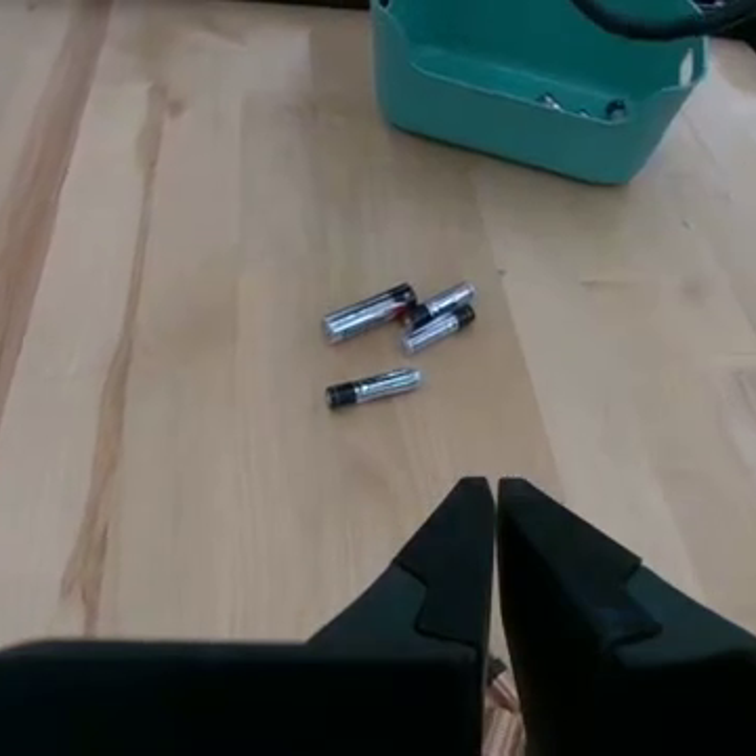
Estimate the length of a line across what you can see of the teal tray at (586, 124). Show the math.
Actual span: about 17.9 cm
Edge pixels: (374, 34), (671, 117)
Span in pixels = sqrt((671 - 374)^2 + (117 - 34)^2) = 308 px
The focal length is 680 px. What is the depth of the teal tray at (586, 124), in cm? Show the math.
Depth = focal length * actual span / span in pixels = 680 * 17.9 / 308 = 39.5 cm
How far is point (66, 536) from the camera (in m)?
0.256
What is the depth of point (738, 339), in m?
0.374
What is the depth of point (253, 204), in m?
0.385
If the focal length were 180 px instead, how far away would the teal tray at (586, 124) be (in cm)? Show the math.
Depth = focal length * actual span / span in pixels = 180 * 17.9 / 308 = 10.5 cm
